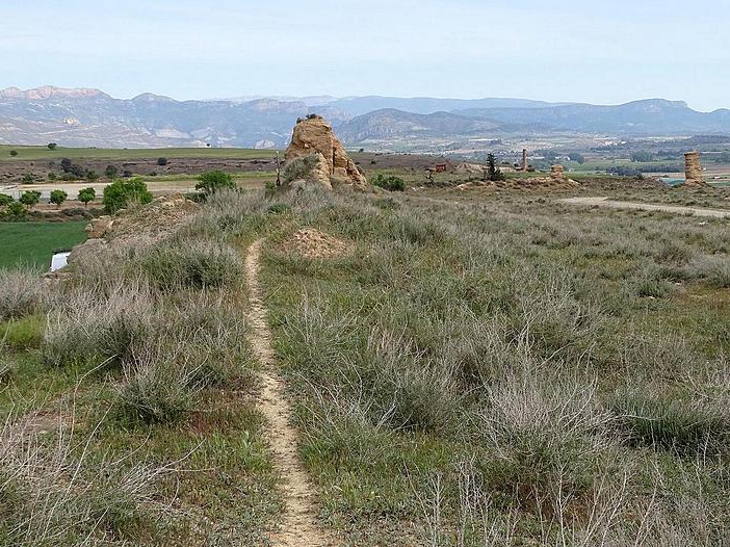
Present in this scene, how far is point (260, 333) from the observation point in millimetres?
7739

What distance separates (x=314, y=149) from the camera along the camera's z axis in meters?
28.0

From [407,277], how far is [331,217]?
17.5 feet

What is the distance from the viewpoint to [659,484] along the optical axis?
4288 mm

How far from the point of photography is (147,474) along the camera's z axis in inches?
157

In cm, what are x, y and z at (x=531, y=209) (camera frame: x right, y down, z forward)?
(835, -320, 3400)

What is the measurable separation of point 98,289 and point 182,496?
6.00m

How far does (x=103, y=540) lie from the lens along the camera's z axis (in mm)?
3540

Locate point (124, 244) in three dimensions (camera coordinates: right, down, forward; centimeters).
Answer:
(-495, -59, 1426)

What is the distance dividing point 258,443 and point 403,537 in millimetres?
1515

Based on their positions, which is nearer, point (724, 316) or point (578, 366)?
point (578, 366)

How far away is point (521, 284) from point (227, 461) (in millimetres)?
6407

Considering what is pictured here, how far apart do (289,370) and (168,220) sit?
1168 centimetres

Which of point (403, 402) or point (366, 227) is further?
point (366, 227)

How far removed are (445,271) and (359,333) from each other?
4098 mm

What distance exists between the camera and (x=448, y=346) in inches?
259

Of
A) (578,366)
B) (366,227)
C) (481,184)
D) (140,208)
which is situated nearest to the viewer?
(578,366)

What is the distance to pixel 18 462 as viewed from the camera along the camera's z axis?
359 centimetres

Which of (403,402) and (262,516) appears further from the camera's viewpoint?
(403,402)

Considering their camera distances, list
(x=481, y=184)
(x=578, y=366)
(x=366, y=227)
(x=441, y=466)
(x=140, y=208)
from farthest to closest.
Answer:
(x=481, y=184), (x=140, y=208), (x=366, y=227), (x=578, y=366), (x=441, y=466)

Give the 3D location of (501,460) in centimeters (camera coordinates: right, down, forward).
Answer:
(89, 121, 442)

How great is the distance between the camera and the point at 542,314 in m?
7.83

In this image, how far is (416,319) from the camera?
7826mm
